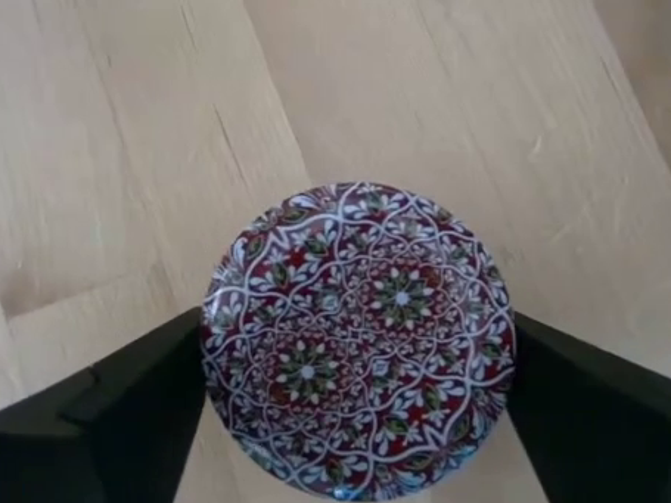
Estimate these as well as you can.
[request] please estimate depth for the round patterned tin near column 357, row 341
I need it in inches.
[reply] Approx. 3.6in
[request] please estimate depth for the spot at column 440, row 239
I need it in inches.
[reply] Approx. 3.7in
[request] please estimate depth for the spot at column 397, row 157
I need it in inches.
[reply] Approx. 5.3in
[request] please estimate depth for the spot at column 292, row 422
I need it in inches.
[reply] Approx. 3.6in
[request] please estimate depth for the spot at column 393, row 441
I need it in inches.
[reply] Approx. 3.6in
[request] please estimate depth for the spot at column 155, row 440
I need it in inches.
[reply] Approx. 3.0in
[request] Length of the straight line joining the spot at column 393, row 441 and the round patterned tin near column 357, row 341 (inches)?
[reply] Approx. 0.8in
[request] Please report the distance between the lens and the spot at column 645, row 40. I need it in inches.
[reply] Approx. 5.4in
